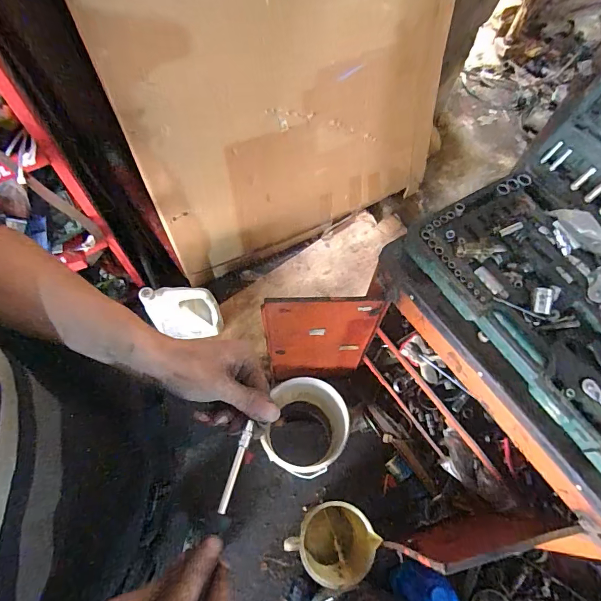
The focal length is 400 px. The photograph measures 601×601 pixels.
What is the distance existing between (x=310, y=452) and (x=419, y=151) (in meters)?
1.303

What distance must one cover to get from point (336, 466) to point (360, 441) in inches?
4.84

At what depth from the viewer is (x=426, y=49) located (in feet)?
4.964

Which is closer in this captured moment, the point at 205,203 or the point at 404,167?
the point at 205,203

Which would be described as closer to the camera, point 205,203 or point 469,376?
point 469,376

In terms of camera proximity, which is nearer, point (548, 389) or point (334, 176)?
point (548, 389)

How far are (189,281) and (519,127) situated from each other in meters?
2.020

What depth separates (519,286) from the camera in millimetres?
733

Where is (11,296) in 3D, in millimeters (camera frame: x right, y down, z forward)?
(-258, -3, 353)

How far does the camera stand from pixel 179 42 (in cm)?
94.8

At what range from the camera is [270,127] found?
4.144 ft

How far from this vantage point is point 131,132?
1083mm

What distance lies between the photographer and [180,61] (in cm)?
99.0

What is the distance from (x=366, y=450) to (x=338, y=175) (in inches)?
41.89

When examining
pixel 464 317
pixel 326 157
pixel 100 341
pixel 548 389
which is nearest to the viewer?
pixel 100 341

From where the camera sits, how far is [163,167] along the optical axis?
46.46 inches

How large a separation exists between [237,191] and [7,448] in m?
1.318

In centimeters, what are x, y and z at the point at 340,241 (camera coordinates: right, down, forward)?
(18.1, -26.6, 179.1)

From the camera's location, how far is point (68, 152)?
1128 millimetres

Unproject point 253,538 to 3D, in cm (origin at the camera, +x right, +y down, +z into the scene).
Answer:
(-15.2, 77.1, 128.0)

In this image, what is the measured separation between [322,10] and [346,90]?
0.825 feet

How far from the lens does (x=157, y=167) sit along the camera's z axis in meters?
1.177

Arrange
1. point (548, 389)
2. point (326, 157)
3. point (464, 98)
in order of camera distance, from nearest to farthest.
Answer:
point (548, 389), point (326, 157), point (464, 98)
